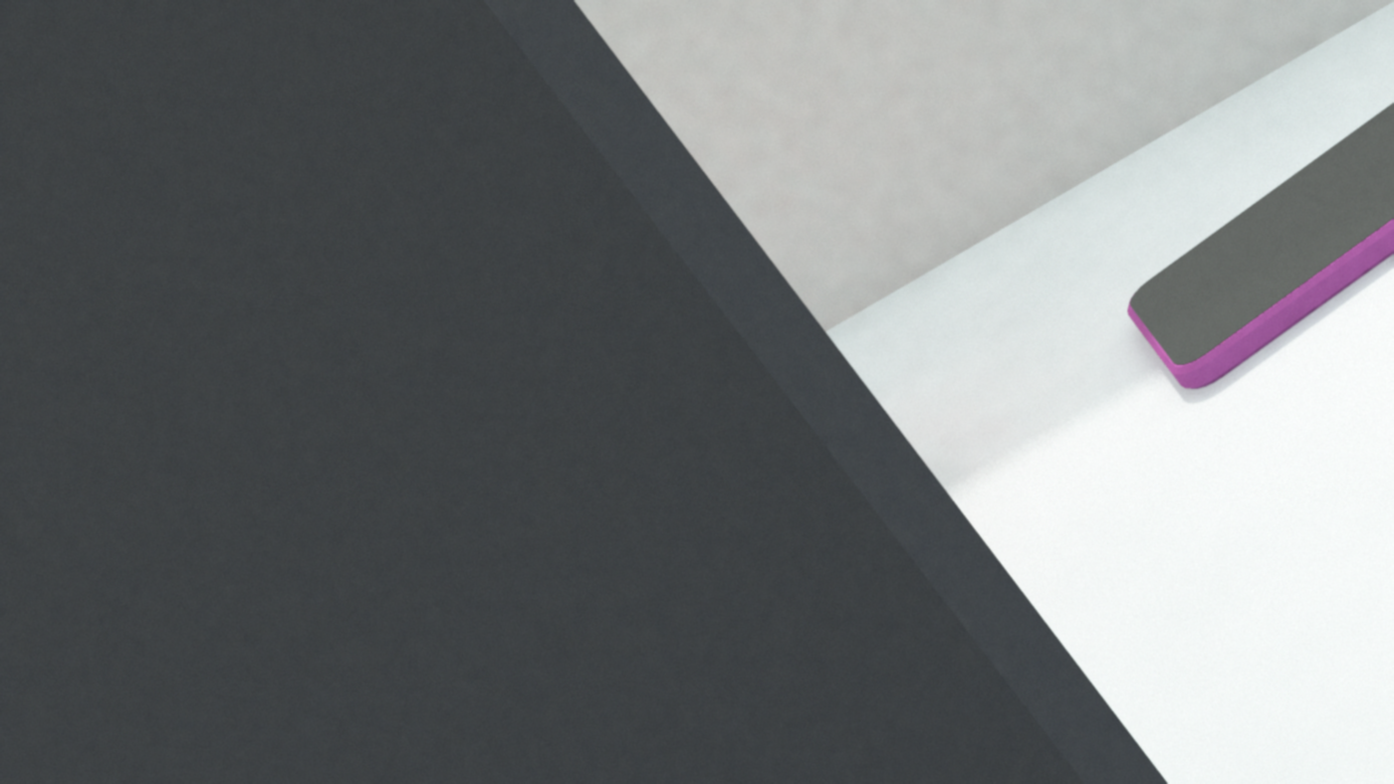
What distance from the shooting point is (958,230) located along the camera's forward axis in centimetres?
139.2

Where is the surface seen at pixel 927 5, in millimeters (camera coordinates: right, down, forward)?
(70, -117, 1358)

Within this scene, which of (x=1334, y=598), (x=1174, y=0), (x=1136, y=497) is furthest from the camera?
(x=1174, y=0)

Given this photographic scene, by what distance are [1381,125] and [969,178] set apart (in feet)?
0.574

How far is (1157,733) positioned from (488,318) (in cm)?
43.4

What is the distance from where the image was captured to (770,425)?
25.62 inches

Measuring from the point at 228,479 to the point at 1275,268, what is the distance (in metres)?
0.577

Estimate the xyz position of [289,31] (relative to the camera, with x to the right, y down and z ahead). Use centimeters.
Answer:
(-5.8, -5.1, 63.5)

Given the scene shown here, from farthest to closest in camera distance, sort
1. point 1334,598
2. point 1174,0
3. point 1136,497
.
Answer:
point 1174,0 → point 1136,497 → point 1334,598

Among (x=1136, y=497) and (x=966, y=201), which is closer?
(x=1136, y=497)

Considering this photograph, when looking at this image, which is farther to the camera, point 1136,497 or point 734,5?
point 734,5

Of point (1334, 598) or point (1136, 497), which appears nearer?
point (1334, 598)

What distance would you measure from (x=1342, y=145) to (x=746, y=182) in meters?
0.218

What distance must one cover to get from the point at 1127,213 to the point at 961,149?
68mm

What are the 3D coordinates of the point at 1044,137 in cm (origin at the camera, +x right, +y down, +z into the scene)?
(10.6, -7.8, 137.4)

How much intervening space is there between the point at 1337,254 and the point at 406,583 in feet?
1.822

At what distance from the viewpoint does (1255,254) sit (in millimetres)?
1227

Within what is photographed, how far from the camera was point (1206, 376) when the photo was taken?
119.4 centimetres

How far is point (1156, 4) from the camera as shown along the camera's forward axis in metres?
1.349

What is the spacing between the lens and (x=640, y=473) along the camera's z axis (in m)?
0.662

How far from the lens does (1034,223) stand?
54.20 inches

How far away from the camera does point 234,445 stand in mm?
678

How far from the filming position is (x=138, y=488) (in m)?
0.688
